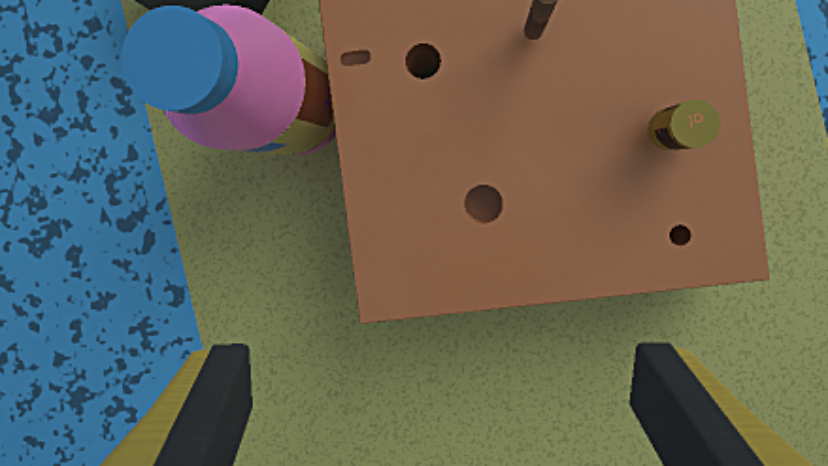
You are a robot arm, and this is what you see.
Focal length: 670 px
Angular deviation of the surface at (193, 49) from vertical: 90 degrees
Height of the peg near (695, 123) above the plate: 0.03 m
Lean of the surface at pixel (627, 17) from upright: 90 degrees
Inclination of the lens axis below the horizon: 82 degrees
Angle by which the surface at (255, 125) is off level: 66 degrees
